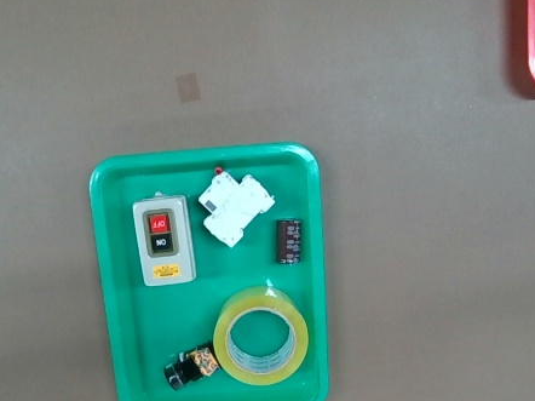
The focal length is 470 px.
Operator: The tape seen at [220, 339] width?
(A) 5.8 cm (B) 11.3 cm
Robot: B
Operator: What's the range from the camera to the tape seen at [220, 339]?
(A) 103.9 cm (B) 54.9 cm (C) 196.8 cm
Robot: B
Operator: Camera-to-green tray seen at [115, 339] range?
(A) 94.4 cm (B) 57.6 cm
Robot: B
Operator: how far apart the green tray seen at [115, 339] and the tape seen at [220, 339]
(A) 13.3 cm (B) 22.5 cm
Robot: A
